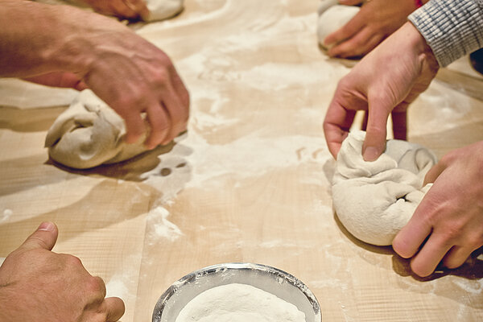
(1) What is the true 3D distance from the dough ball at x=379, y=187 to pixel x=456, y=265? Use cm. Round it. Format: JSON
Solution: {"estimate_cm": 12}
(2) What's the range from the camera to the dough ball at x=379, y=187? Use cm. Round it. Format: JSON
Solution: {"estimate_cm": 89}
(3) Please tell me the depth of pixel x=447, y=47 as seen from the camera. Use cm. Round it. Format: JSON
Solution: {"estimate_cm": 96}
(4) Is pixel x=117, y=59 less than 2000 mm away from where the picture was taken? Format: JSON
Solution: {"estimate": true}
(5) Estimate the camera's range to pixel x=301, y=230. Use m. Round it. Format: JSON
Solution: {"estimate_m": 0.93}
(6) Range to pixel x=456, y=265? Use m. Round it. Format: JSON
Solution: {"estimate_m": 0.86}
